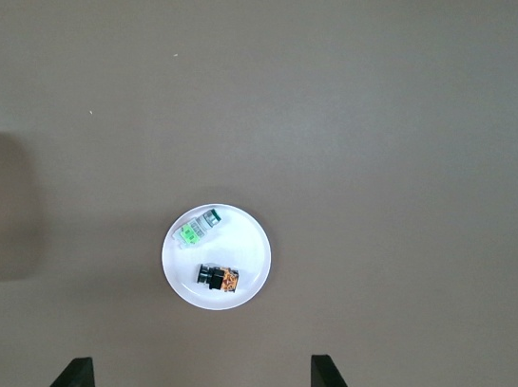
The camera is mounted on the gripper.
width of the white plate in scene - 184 mm
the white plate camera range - 636 mm
